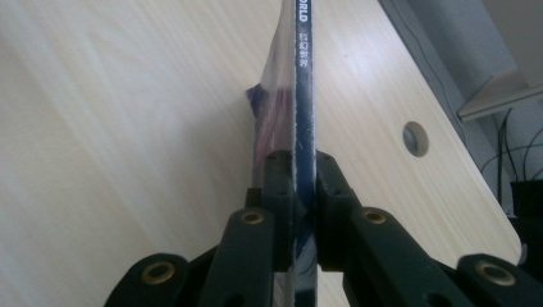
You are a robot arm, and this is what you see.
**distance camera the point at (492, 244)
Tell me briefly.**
Depth: 40.0 centimeters.

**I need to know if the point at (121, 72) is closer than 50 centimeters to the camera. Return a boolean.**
True

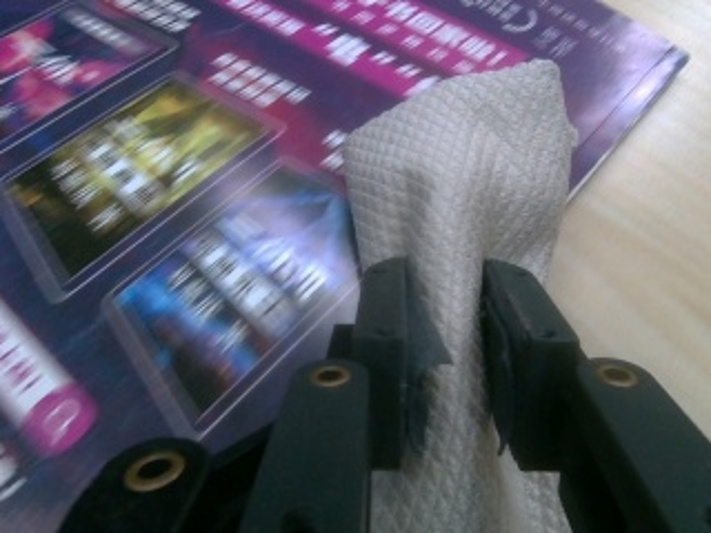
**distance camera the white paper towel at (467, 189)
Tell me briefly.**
Depth: 8.5 centimeters.

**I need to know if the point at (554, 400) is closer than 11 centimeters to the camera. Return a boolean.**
True

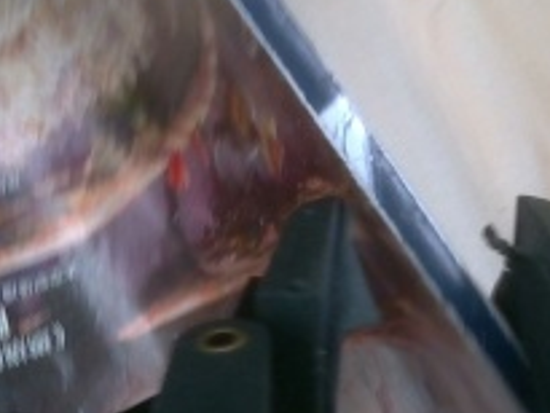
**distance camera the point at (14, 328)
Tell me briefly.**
Depth: 17.8 centimeters.

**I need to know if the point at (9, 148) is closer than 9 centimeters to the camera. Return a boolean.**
False

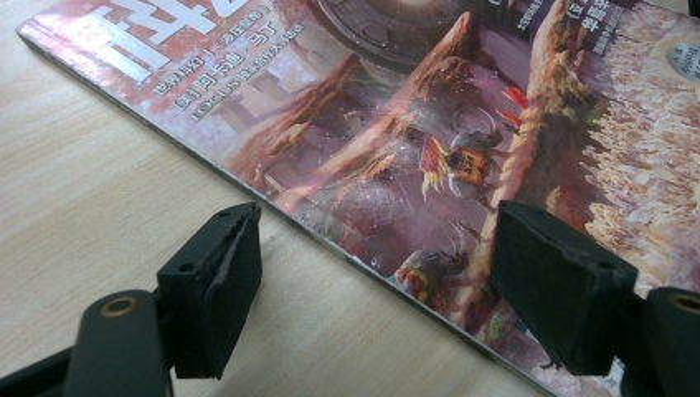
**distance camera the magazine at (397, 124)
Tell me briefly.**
Depth: 12.9 centimeters.

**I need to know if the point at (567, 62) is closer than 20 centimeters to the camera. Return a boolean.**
True

